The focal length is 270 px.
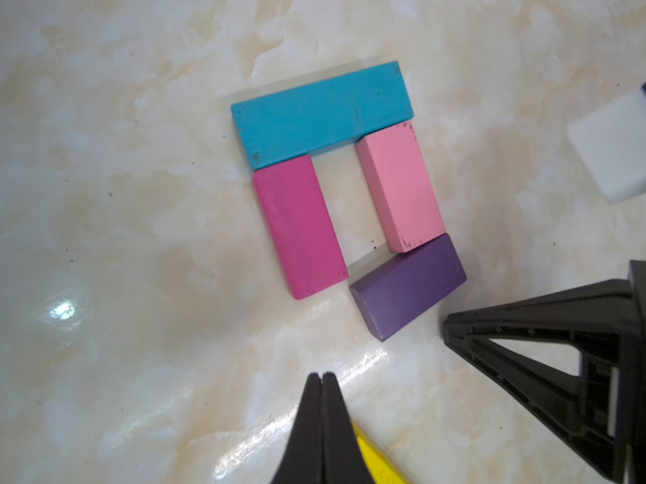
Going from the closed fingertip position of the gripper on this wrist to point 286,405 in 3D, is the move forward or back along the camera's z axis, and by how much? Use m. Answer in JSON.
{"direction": "forward", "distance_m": 0.046}

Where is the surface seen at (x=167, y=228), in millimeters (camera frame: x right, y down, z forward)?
(-73, -6, 127)

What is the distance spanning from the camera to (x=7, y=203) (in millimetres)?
111

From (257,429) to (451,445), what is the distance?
11.9cm

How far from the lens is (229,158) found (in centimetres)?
13.3

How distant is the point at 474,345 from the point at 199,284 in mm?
147

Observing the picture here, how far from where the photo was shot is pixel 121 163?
12.2 cm

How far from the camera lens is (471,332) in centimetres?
14.6

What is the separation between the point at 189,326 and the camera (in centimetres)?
13.0

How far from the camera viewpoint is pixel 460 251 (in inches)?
6.67

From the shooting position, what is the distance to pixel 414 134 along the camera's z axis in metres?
0.142

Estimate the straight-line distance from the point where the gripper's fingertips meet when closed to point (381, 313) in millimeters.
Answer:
55

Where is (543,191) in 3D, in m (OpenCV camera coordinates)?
(0.152, -0.033, 0.187)

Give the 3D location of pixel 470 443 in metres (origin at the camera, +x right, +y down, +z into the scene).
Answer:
(0.092, 0.118, 0.172)

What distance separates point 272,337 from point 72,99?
0.135 meters

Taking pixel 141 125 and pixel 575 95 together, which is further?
pixel 575 95

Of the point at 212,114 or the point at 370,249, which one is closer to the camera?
the point at 212,114

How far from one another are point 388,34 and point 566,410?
199mm

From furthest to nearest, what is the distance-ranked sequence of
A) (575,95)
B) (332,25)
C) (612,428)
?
(575,95), (332,25), (612,428)

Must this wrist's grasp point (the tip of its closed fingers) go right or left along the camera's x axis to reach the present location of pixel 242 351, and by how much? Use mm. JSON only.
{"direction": "left", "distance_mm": 40}

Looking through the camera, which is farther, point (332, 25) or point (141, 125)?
point (332, 25)

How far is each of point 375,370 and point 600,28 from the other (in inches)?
11.31

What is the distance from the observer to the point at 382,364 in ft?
0.512

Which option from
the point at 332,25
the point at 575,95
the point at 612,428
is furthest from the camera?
the point at 575,95

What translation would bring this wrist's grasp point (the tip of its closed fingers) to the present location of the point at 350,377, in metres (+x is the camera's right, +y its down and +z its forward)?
(0.015, 0.021, 0.055)

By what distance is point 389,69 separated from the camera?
140 mm
